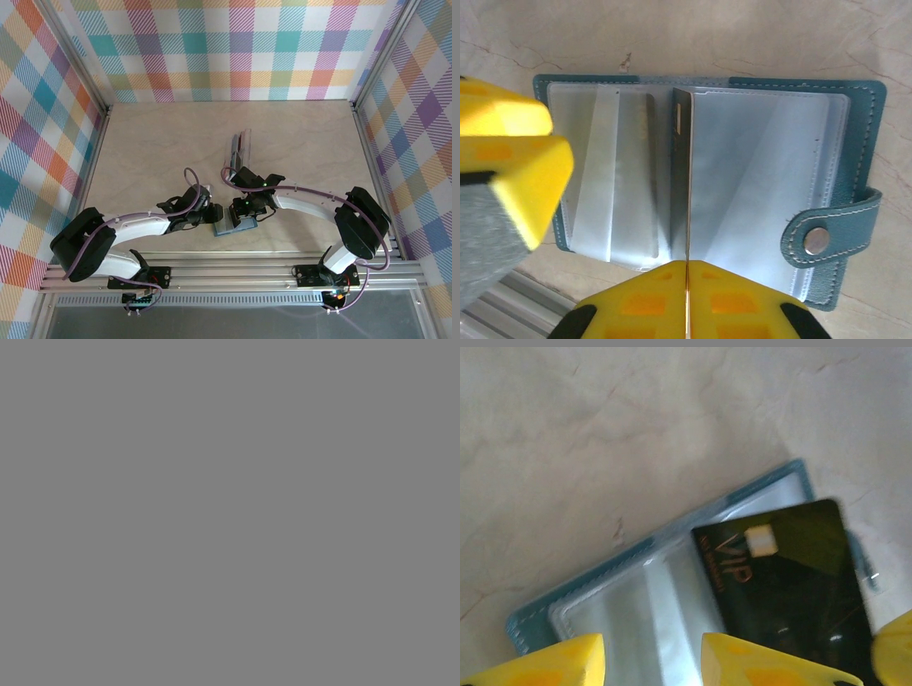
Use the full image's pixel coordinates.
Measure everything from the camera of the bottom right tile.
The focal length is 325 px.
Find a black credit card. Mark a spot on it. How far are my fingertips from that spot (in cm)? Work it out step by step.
Where the fingertips would meet: pixel (652, 650), depth ≈ 9.3 cm
Black credit card: pixel (787, 584), depth ≈ 12.0 cm
Ahead = object depth - fingertip depth = 12.0 - 9.3 = 2.7 cm
Right of the fingertips ≈ 5.0 cm
Down from the fingertips ≈ -1.4 cm
Distance = sqrt(ahead^2 + right^2 + down^2) = sqrt(2.7^2 + 5.0^2 + (-1.4)^2) = 5.9 cm
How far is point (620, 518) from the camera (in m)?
0.121
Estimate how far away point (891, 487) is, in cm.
22.4
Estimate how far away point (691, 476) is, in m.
0.138
